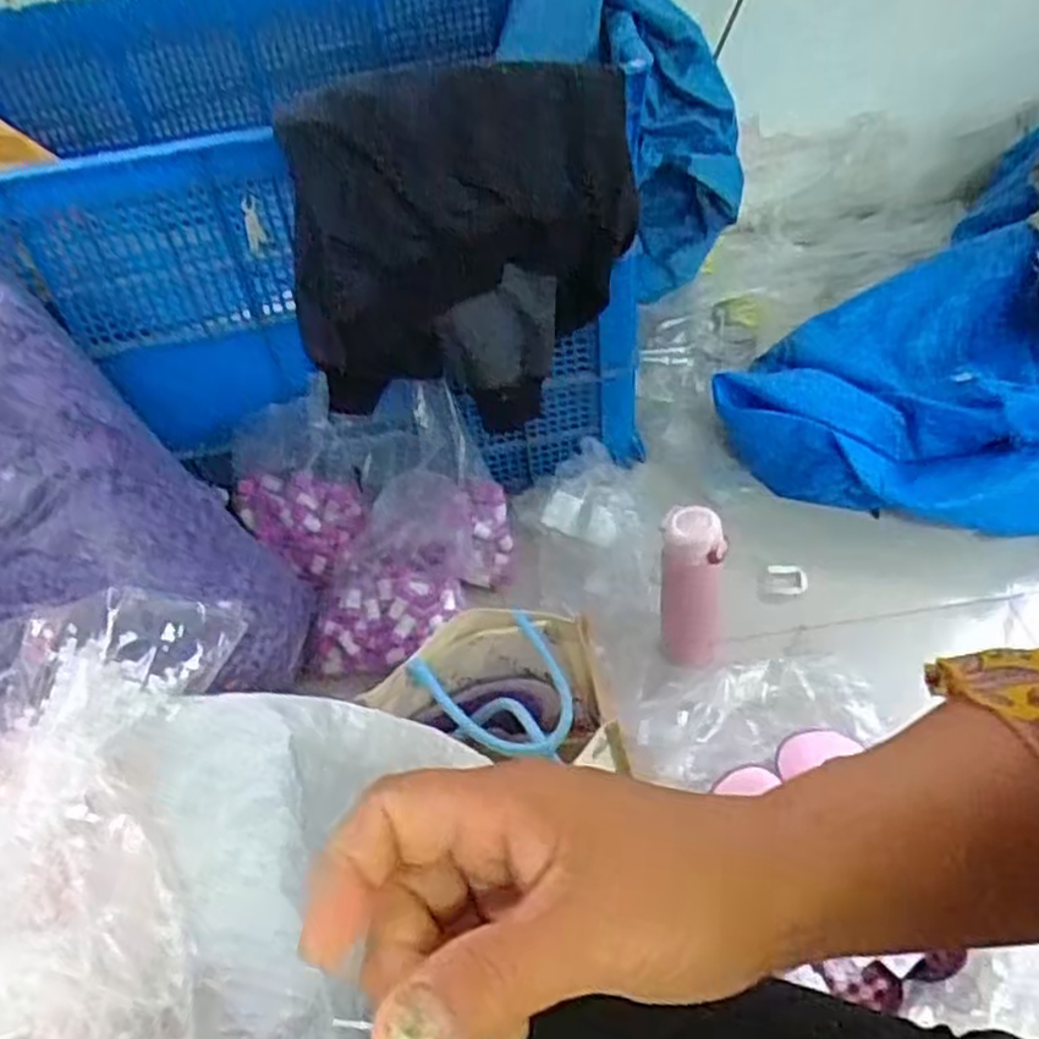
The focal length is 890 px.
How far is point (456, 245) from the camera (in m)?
0.871
